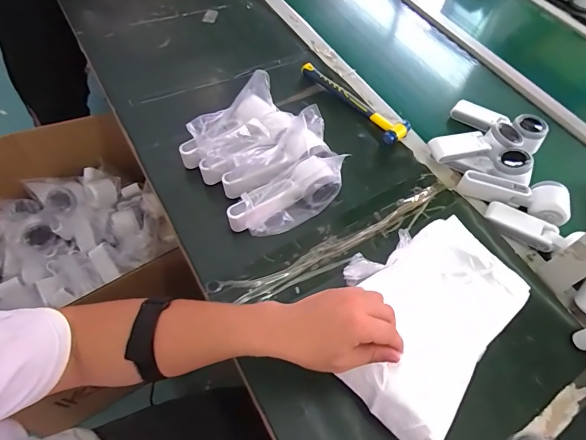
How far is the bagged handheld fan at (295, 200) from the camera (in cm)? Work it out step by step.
Opposite edges: (229, 224), (348, 155)
Real span across the view ≈ 19.6 cm
Apparent span = √((348 - 229)² + (224 - 155)²) = 138 px
Focal length ≈ 390 px
Depth = focal length × real span / apparent span = 390 × 19.6 / 138 = 55.4 cm
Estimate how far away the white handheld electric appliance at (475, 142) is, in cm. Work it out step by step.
Opposite edges: (431, 154), (520, 133)
Real span across the view ≈ 15.7 cm
Apparent span = √((520 - 431)² + (154 - 133)²) = 91 px
Depth = focal length × real span / apparent span = 390 × 15.7 / 91 = 67.3 cm
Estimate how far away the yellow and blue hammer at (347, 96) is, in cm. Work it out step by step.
Opposite edges: (300, 70), (406, 135)
Real span across the view ≈ 23.4 cm
Apparent span = √((406 - 300)² + (135 - 70)²) = 124 px
Depth = focal length × real span / apparent span = 390 × 23.4 / 124 = 73.6 cm
